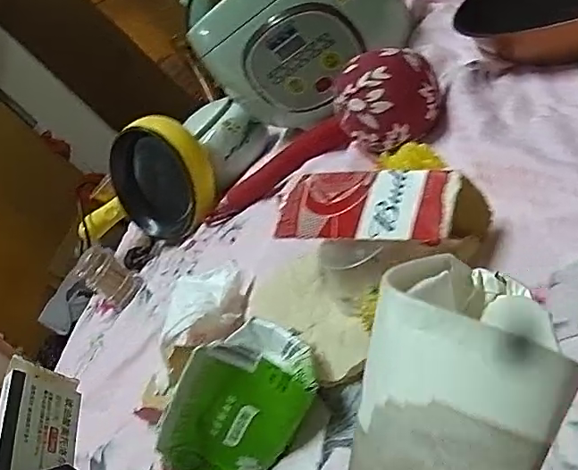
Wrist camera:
- the depth at the crushed paper cup at (444, 465)?
A: 5.5cm
B: 10.9cm
C: 2.8cm
- A: 5.5cm
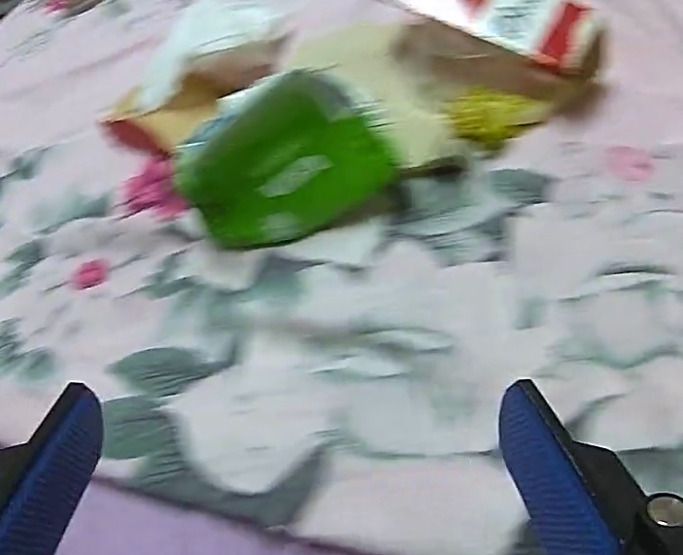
- the depth at the green wrapper at (280, 174)?
A: 12.1cm
B: 6.3cm
C: 23.2cm
D: 44.4cm
- C: 23.2cm
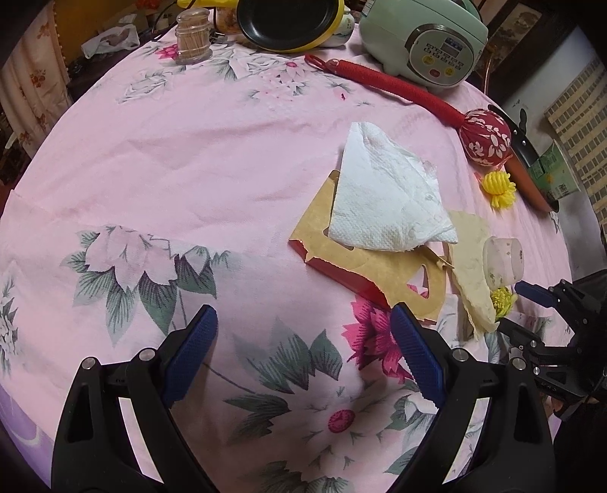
- the depth at the crumpled beige paper at (470, 261)?
A: 16.1cm
B: 6.5cm
C: 10.3cm
D: 4.2cm
- A: 16.1cm
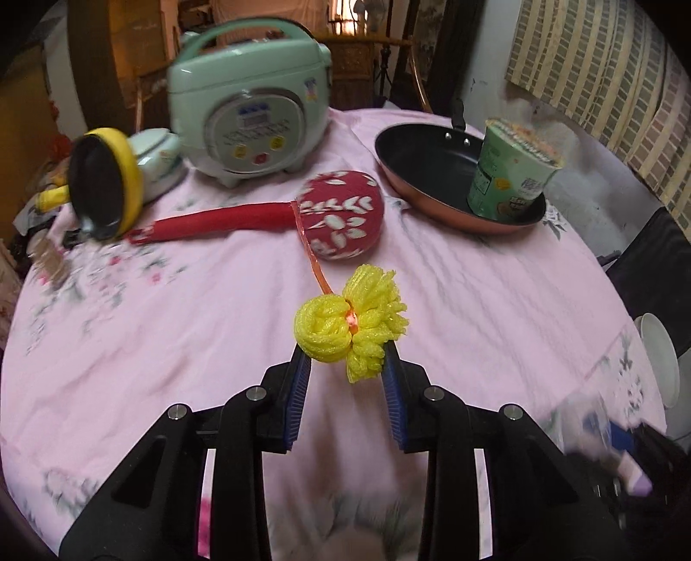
- the depth at the counter at (172, 328)?
A: 12.1cm
B: 19.2cm
C: 7.6cm
D: 4.8cm
- B: 19.2cm
